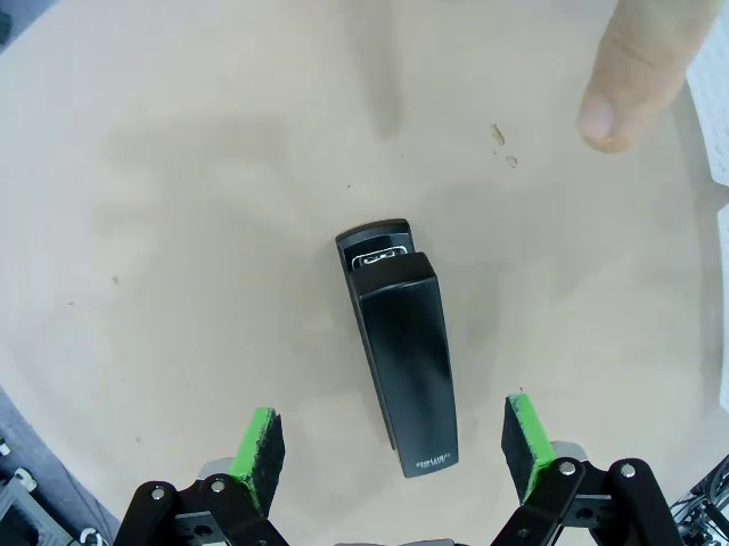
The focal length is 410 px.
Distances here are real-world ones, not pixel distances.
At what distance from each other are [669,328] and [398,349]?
0.692ft

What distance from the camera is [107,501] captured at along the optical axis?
0.209 metres

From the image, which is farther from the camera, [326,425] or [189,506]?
[326,425]

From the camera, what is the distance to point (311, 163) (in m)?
0.166

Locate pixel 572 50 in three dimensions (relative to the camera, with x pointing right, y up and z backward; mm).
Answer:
(99, 121, -162)

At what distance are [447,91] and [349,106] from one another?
4.4 cm

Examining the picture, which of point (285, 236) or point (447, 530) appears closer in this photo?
point (285, 236)

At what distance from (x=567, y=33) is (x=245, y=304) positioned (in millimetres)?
206

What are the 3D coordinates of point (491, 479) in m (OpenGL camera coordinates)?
(0.078, -0.121, -0.243)

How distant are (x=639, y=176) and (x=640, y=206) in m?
0.017

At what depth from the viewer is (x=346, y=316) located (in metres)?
0.190

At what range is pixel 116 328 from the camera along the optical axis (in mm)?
175

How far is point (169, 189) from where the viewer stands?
0.160 meters

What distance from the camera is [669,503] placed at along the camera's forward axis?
31.3 cm

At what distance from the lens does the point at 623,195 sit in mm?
191

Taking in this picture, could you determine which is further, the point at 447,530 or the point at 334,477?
the point at 447,530

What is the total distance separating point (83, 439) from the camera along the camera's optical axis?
19.2 centimetres

